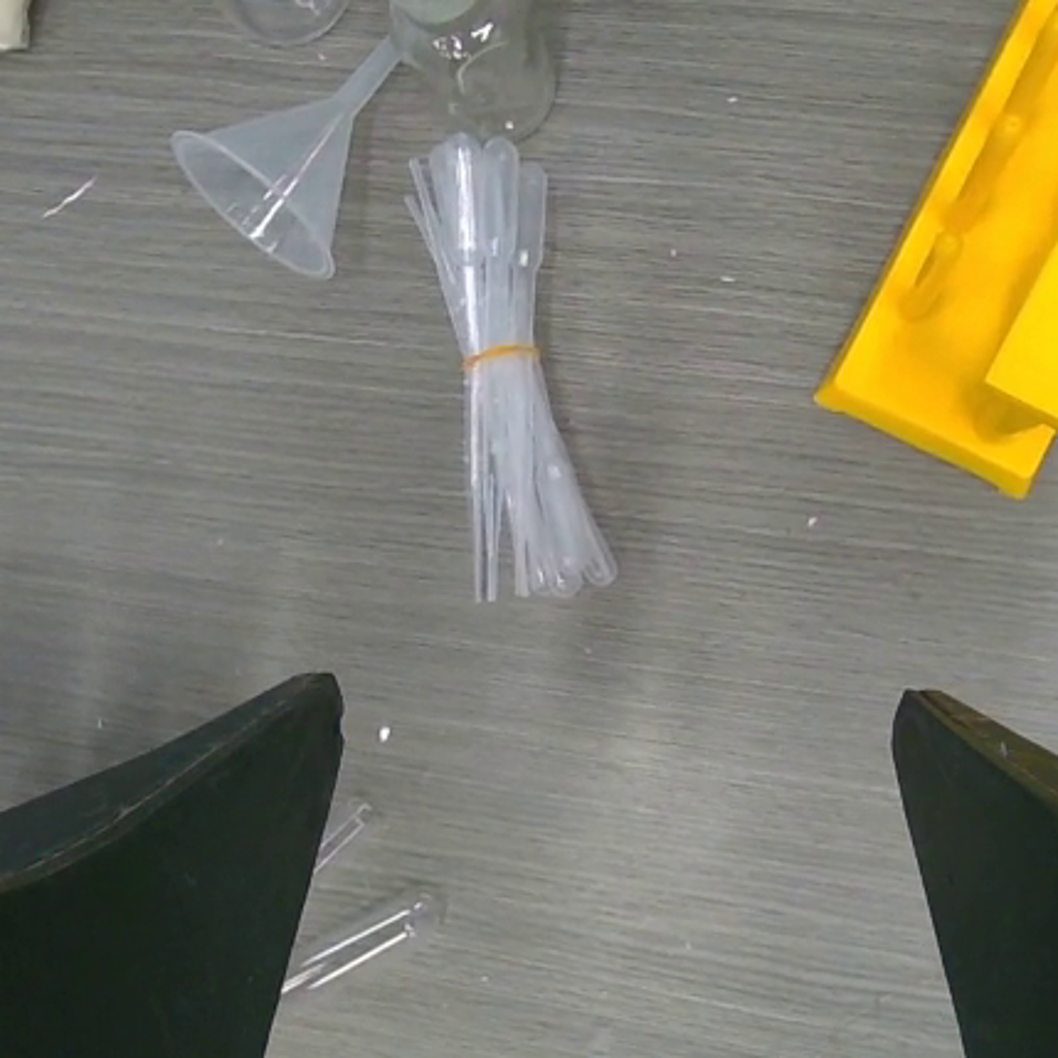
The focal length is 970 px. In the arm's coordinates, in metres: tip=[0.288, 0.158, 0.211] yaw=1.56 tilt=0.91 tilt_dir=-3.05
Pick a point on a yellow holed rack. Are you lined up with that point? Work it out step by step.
Yellow holed rack: pixel (1056, 265)
Going straight down, the gripper lands at: (693, 660)
Offset right in the image ≈ 0.098 m
Offset up in the image ≈ 0.104 m
Image right, in the arm's axes = (cos(yaw), sin(yaw)) = (cos(1.56), sin(1.56)) = (0.011, 1.000)
Image up, in the arm's axes = (-sin(yaw), cos(yaw)) = (-1.000, 0.011)
Move = offset right · image right + offset up · image up = 0.098 · (0.011, 1.000) + 0.104 · (-1.000, 0.011) = (-0.103, 0.099) m
New position = tip + move = (0.288, 0.158) + (-0.103, 0.099) = (0.185, 0.257) m
Length of the move = √((-0.103)² + 0.099²) = 0.143 m
Lined up (within 0.02 m)? 0.143 ≥ 0.02, so no
